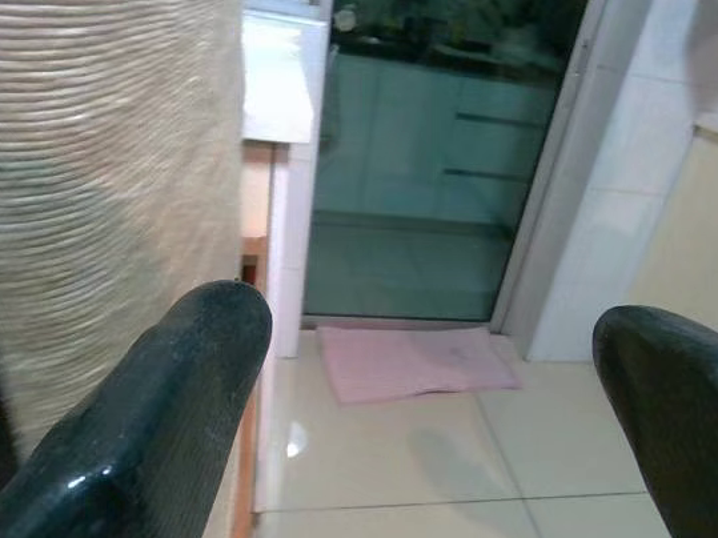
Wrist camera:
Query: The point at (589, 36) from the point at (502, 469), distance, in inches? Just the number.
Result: 38.6
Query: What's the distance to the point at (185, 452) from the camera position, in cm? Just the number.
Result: 6.8
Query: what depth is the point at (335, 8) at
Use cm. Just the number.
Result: 123.4
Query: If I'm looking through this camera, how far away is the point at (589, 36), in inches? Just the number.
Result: 46.4
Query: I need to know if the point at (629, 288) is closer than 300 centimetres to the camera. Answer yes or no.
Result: yes
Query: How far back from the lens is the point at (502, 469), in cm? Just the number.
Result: 115.7
